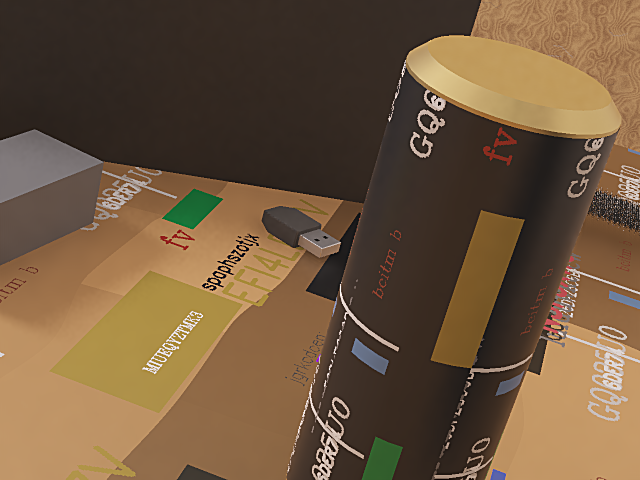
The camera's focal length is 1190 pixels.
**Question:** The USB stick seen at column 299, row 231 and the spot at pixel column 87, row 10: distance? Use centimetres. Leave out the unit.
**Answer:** 12.0

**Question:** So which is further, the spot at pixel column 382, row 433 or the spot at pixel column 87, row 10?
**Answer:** spot at pixel column 87, row 10

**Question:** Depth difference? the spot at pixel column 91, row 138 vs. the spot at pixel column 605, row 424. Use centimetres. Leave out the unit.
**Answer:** 8.3

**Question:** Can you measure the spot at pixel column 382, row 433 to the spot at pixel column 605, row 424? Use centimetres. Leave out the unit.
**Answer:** 14.0

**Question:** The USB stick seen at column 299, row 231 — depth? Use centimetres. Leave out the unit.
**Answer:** 46.9

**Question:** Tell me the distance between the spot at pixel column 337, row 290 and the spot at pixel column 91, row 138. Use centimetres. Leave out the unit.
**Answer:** 12.6

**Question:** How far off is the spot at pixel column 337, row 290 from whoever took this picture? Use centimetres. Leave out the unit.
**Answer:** 45.0

